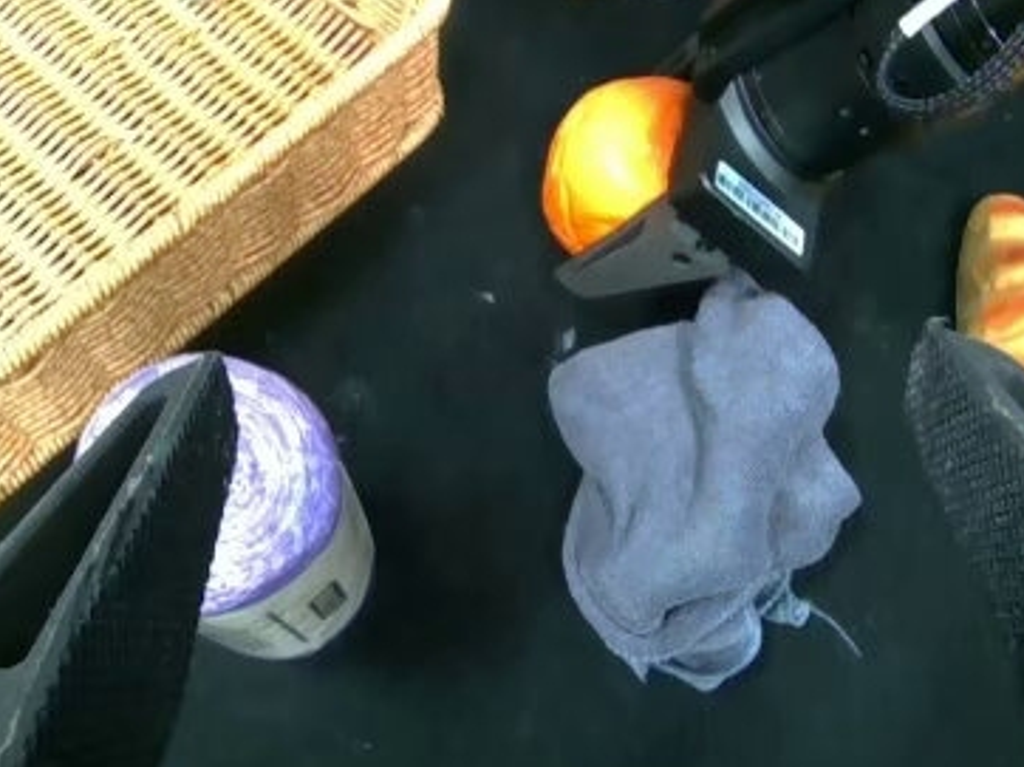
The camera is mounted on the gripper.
How about the grey cloth, does it exceed 200 mm across? Return a boolean.

False

i need the depth for the grey cloth

Around 291 mm.

